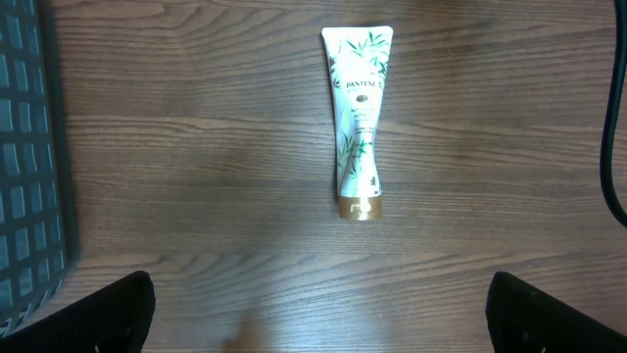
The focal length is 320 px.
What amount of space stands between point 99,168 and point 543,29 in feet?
1.800

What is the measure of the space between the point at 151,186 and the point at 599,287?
590 millimetres

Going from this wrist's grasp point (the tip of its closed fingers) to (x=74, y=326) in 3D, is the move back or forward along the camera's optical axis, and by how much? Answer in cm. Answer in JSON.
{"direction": "back", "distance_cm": 2.8}

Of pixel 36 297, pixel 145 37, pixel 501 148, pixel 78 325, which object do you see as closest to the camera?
pixel 78 325

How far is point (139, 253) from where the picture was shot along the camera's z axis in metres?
0.377

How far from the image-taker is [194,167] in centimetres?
36.9

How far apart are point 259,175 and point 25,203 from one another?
0.702 ft

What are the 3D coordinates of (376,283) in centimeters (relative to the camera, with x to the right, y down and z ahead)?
(7.9, 13.4, 40.0)

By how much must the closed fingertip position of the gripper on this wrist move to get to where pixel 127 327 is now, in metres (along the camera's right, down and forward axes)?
(-0.049, 0.007, -0.010)

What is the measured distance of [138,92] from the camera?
1.168ft

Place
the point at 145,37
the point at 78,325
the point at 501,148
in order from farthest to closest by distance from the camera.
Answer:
the point at 501,148 > the point at 145,37 > the point at 78,325

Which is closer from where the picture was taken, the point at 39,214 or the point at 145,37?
the point at 39,214

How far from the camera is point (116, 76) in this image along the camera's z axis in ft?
1.157

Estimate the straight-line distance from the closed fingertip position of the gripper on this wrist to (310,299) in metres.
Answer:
0.324

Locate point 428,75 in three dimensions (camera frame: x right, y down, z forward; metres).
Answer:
(0.136, -0.121, 0.375)

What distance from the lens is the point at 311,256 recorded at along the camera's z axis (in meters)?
0.391

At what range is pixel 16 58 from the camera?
10.72 inches

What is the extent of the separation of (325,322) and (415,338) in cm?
12.2

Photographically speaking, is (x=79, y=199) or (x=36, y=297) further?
(x=79, y=199)

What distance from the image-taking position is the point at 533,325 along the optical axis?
2.71 inches

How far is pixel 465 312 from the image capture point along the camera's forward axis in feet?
1.356

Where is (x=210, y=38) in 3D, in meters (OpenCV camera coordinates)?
(-0.116, -0.155, 0.355)

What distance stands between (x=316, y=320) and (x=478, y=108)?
0.329m

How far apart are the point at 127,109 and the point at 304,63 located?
0.678 ft

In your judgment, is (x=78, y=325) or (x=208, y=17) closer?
(x=78, y=325)

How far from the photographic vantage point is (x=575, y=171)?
40.1 centimetres

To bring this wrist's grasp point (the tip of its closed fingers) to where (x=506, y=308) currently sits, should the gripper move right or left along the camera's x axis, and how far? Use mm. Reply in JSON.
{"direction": "right", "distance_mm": 49}
